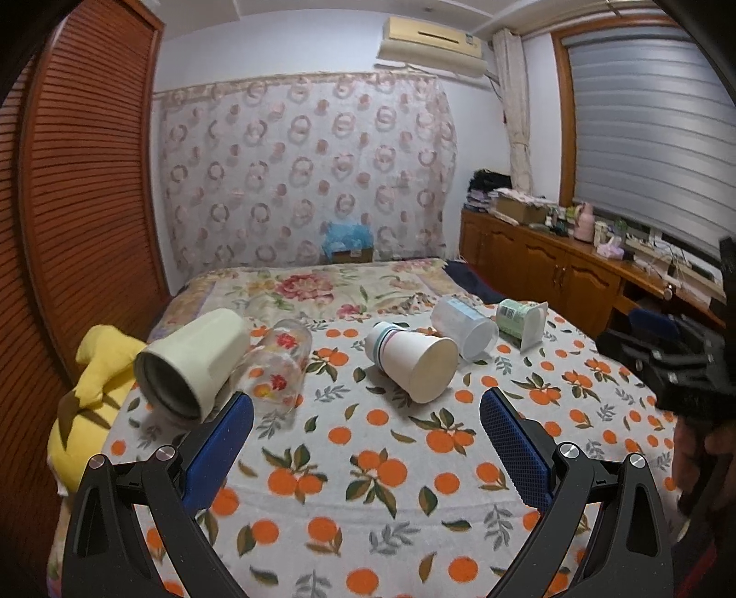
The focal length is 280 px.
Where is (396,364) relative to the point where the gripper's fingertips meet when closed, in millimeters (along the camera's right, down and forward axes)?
(28, 14, 138)

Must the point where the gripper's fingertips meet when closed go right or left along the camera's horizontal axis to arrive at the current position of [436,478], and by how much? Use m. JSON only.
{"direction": "right", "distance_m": 0.056}

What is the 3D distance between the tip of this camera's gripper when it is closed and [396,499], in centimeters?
12.2

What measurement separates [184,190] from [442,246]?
2156mm

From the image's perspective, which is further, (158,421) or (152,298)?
(152,298)

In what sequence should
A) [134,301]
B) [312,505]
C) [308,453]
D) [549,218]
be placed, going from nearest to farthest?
[312,505]
[308,453]
[134,301]
[549,218]

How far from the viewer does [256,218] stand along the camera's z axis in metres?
1.932

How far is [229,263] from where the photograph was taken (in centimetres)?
201.9

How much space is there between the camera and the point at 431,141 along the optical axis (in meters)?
1.905

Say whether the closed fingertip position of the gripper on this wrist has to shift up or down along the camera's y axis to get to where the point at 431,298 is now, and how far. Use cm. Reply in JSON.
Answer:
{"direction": "up", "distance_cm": 9.4}

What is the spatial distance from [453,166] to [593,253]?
137.1cm

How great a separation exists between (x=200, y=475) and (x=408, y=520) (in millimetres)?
166

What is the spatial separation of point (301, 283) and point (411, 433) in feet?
3.754

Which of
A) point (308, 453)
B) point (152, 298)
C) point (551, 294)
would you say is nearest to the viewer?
point (308, 453)

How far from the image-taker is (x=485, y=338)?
13.22 inches

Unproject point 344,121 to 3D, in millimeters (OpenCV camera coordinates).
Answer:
(-170, -1421, 1752)

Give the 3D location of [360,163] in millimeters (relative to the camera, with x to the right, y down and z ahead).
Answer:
(-51, -1132, 1926)

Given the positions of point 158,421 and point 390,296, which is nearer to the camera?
point 158,421

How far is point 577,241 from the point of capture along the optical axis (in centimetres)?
136.9

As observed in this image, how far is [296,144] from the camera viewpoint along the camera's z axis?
1.761 m

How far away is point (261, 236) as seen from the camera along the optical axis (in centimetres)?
200.2

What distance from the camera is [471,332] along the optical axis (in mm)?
314

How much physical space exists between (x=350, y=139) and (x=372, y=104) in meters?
0.344

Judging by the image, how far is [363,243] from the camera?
2079 mm

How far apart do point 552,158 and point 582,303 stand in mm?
1203

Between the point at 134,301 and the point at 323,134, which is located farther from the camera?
the point at 323,134

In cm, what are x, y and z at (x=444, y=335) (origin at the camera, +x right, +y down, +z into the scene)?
(9.9, 2.9, 35.6)
